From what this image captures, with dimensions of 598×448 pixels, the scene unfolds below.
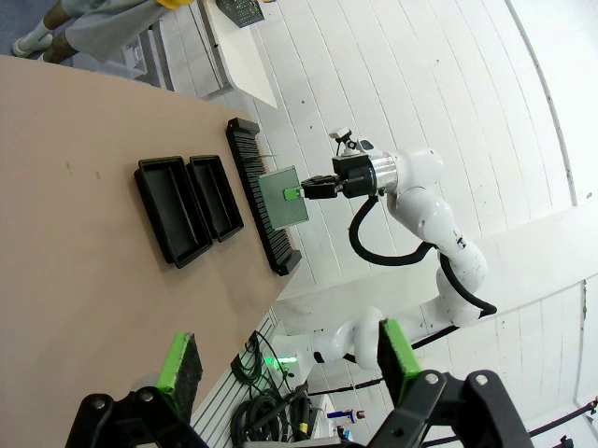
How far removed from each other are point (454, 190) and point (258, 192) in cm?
145.9

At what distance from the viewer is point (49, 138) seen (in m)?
0.358

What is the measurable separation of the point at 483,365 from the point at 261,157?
7.083 ft

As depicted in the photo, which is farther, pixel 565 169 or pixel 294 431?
pixel 565 169

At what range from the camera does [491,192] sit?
6.226 ft

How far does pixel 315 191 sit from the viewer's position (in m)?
0.653

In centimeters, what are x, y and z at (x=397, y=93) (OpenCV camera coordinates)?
(62.5, -84.7, 195.3)

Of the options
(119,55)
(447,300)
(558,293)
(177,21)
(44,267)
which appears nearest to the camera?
(44,267)

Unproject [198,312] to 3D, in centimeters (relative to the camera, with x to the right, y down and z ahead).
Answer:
(-18.4, 15.5, 59.4)

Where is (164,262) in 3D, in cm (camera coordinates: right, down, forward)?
(-22.7, 5.9, 54.5)

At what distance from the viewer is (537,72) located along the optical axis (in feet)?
5.536

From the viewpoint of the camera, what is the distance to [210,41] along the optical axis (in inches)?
45.02

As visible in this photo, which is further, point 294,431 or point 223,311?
point 294,431

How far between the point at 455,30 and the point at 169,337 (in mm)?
2324

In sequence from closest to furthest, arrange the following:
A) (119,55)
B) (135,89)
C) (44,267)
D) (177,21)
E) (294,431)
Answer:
(44,267) → (135,89) → (294,431) → (119,55) → (177,21)

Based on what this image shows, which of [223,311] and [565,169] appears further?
[565,169]

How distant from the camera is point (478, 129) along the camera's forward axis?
186.7 centimetres

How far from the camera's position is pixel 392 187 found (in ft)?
2.269

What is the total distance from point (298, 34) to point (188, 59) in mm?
824

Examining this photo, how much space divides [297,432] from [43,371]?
1014mm

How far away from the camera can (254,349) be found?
102.1cm

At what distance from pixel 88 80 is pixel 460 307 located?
0.946 meters

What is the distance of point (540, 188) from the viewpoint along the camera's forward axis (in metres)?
1.810
